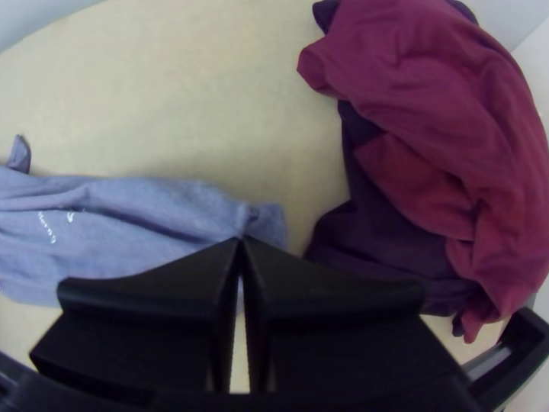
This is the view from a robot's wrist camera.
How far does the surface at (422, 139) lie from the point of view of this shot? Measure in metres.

0.133 m

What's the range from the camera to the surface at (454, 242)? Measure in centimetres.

15.2 cm

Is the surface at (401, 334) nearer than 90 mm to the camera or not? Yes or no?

yes

